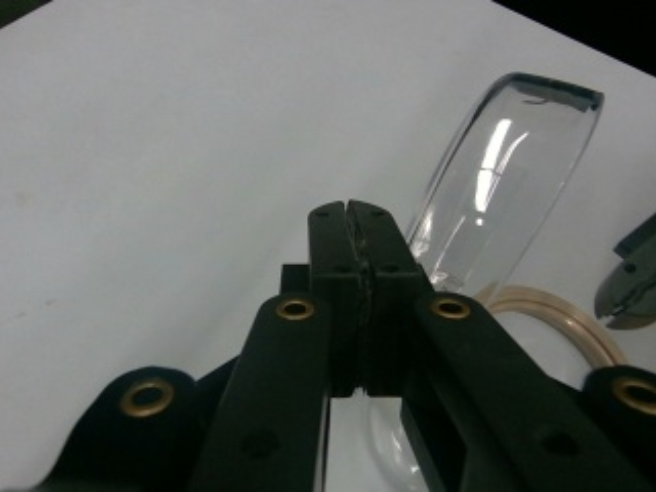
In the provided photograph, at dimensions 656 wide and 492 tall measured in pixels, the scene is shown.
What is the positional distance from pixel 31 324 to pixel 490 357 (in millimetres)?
236

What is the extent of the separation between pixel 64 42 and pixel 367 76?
23.1 centimetres

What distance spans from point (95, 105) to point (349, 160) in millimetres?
178

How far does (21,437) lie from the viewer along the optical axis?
197 millimetres

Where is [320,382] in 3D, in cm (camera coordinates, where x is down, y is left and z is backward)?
(1.9, 0.1, -6.1)

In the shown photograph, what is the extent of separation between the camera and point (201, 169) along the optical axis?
0.943 ft

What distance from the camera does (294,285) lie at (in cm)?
9.6

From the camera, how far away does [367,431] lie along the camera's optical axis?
0.229m

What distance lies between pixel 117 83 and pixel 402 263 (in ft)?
0.982

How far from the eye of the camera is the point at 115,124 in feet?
0.958

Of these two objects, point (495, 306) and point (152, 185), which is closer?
point (495, 306)

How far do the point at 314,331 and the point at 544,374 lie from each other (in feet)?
0.110

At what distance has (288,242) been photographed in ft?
0.897

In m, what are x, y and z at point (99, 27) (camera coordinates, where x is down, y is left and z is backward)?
(-0.168, 0.175, -0.334)

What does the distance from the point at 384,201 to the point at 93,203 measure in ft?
0.601

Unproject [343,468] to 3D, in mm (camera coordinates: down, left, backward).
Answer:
(109, -7, -218)

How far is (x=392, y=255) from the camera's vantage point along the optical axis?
3.67 inches

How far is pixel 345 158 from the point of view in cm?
31.5

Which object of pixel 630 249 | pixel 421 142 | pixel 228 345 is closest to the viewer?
pixel 630 249

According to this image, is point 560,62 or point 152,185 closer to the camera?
point 152,185

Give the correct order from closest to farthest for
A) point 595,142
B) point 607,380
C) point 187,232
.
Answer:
point 607,380
point 187,232
point 595,142

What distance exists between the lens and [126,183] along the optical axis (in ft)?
0.891

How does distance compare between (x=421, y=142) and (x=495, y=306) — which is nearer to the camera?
(x=495, y=306)
